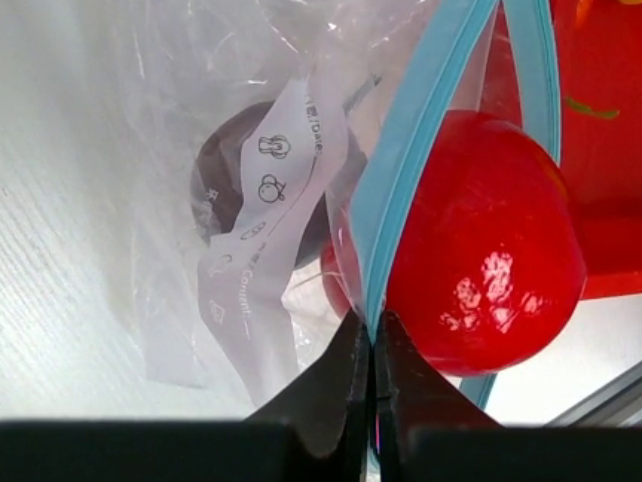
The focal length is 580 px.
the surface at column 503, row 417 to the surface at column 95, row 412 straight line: 25.1 centimeters
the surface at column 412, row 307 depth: 14.5 centimeters
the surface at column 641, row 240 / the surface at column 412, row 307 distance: 24.4 centimeters
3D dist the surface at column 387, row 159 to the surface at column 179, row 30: 16.1 centimeters
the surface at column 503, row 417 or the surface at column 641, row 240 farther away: the surface at column 503, row 417
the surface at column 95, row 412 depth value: 28.9 centimeters
